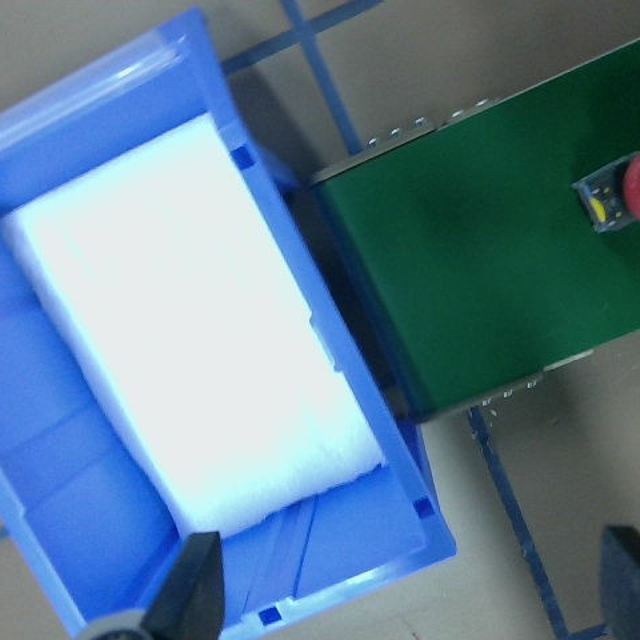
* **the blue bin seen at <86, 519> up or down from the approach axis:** down
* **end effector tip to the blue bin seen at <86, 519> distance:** 26.3 cm
